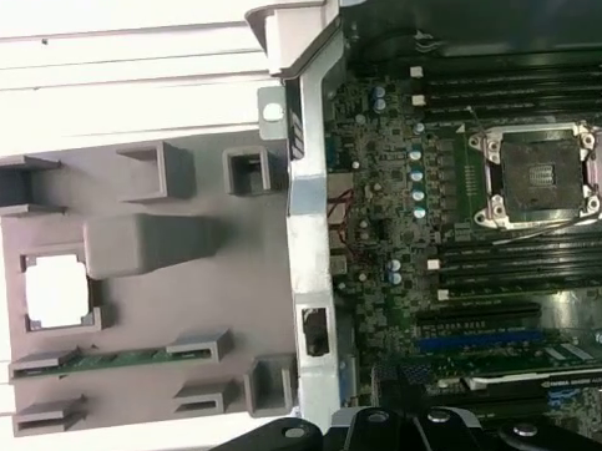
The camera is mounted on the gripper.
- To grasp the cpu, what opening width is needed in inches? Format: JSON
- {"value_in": 1.8}
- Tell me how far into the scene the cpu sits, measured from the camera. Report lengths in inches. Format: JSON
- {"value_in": 13.7}
